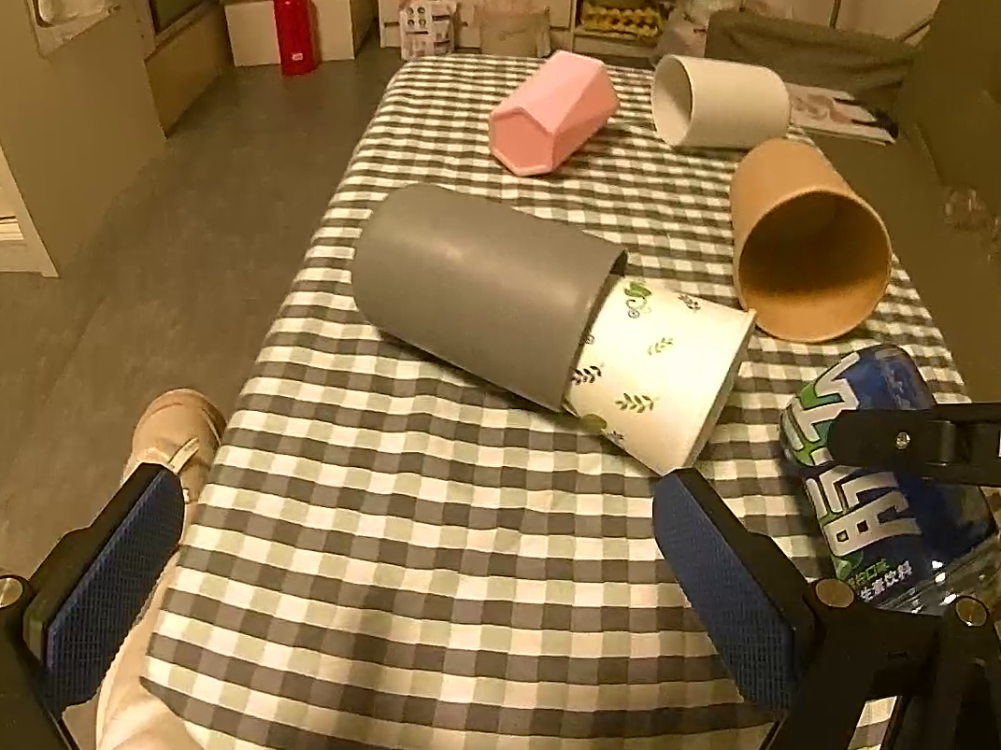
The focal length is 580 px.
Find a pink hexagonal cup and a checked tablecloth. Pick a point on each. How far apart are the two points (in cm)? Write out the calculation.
Pink hexagonal cup: pixel (550, 112), depth: about 33.9 cm
Checked tablecloth: pixel (438, 557), depth: about 19.0 cm
Difference in the image plane: about 22.3 cm
Depth difference = 33.9 - 19.0 = 14.9 cm
Total distance = sqrt(difference in the image plane^2 + depth difference^2) = sqrt(22.3^2 + 14.9^2) = 26.8 cm
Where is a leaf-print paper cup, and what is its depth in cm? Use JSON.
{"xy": [663, 370], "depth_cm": 17.6}
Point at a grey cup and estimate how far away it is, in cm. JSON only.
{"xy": [485, 290], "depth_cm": 20.9}
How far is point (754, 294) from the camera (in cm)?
26.7
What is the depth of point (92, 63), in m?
1.135
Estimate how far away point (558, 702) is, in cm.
14.6
